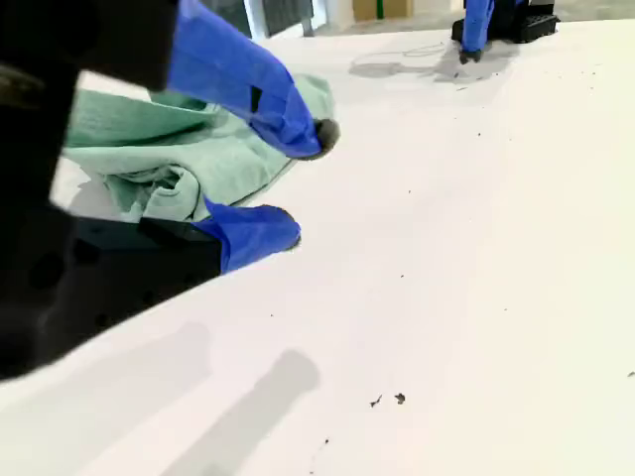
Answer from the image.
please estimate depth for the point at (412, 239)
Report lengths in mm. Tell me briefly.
Depth: 251 millimetres.
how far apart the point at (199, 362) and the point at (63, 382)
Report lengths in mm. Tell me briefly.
Close to 60 millimetres.
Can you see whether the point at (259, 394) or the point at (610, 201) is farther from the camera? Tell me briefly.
Farther: the point at (610, 201)
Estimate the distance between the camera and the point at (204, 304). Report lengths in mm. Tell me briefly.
226 millimetres from the camera.
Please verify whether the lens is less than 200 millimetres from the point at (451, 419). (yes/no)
Yes.
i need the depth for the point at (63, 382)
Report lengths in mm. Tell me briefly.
About 195 millimetres.
